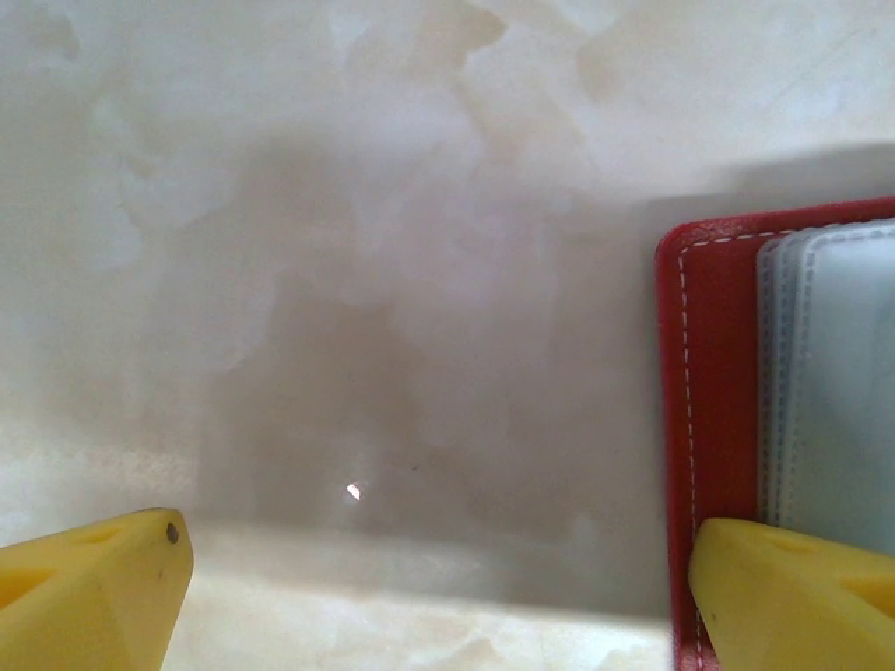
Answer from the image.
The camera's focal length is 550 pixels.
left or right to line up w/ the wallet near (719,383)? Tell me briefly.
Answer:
Relative to my fingers, the wallet near (719,383) is on my right.
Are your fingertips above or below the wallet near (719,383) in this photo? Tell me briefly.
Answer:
In the photo, the fingertips are below the wallet near (719,383).
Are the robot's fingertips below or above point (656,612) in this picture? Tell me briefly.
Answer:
The robot's fingertips appear above point (656,612) in the picture.
